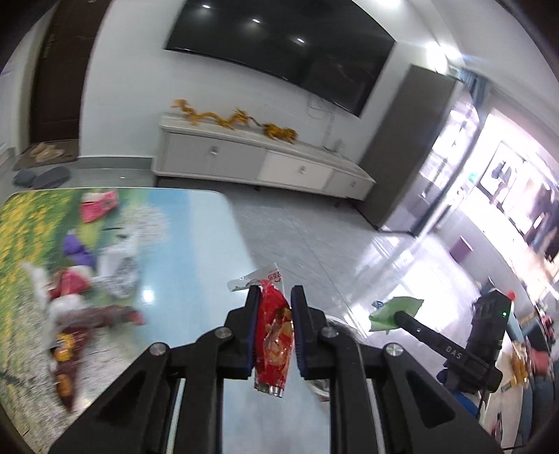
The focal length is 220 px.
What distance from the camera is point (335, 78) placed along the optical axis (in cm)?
122.7

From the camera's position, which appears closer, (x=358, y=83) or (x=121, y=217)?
(x=121, y=217)

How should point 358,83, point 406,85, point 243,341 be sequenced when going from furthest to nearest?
point 406,85 > point 358,83 > point 243,341

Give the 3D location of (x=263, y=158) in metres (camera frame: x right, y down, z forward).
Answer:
(-0.083, -0.481, 1.276)

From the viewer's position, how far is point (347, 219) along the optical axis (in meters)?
1.868

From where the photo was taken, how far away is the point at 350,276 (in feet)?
4.062

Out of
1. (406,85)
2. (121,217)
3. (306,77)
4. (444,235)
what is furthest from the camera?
(444,235)

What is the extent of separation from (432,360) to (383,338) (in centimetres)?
47.7

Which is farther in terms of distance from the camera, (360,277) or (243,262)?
(360,277)

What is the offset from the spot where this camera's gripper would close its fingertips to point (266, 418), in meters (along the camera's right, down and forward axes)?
(-0.012, 0.175, 0.048)

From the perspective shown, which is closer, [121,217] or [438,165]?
[121,217]

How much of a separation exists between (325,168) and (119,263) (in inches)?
60.46

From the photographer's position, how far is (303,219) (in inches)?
60.77

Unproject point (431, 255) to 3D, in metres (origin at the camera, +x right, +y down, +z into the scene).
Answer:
(2.022, 0.255, 2.262)

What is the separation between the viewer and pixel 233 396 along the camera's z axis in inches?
7.41

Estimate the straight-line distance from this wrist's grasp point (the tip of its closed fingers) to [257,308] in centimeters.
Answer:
3.4

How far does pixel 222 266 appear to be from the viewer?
330 millimetres

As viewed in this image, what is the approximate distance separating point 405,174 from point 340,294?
129.7 centimetres

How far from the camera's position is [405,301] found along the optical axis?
228 millimetres

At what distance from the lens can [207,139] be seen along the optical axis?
103.8 centimetres

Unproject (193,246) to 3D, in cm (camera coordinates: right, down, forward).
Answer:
(-13.8, 1.7, 33.5)

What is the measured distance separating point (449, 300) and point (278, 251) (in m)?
1.874

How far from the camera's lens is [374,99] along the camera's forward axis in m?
1.538

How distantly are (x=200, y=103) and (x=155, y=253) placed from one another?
3.996 ft

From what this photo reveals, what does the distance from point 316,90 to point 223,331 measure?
1635 millimetres

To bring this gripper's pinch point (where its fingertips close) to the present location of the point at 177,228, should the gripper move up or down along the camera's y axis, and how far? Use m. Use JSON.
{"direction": "up", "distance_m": 0.046}

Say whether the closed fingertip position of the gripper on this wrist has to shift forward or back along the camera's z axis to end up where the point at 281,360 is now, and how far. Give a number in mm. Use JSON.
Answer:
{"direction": "back", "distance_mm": 32}
